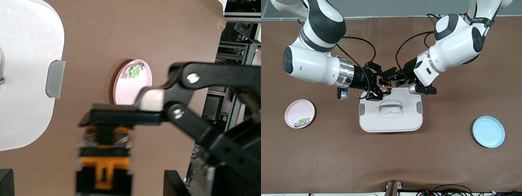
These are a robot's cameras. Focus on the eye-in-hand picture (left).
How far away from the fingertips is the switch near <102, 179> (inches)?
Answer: 0.4in.
